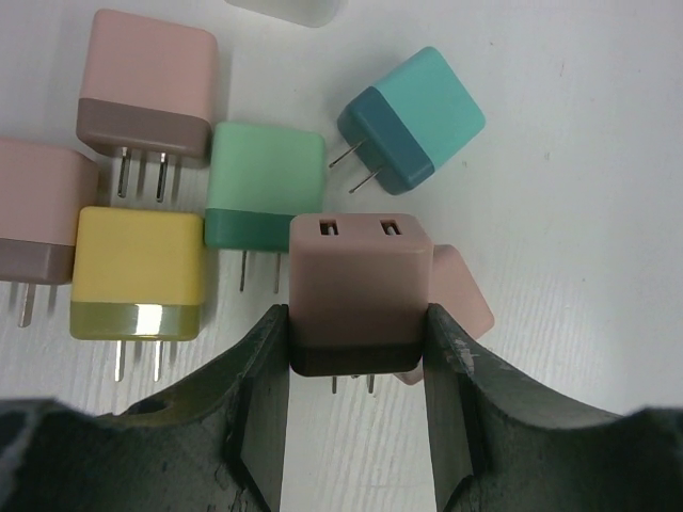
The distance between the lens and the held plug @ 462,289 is 0.179 meters.
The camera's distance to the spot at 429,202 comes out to 0.204 meters.
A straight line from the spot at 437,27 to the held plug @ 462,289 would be 0.119 meters long.
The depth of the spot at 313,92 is 0.195 meters.
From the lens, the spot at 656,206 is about 0.227 meters away.
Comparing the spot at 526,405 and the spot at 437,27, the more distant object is the spot at 437,27.
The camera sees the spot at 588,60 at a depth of 0.219 meters.
